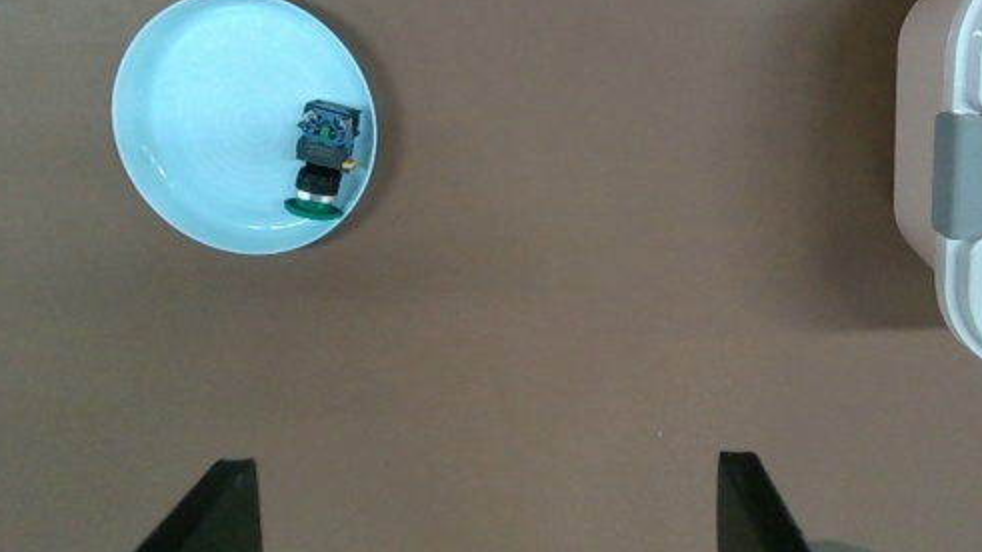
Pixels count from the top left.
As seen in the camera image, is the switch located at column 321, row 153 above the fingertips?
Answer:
yes
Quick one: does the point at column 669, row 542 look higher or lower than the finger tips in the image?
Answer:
lower
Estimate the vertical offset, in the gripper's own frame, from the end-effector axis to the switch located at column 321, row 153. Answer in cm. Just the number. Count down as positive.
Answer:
-4.7
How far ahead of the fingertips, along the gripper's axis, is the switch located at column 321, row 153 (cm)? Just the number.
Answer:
36.2
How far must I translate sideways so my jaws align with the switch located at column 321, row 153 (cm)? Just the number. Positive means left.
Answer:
13.9
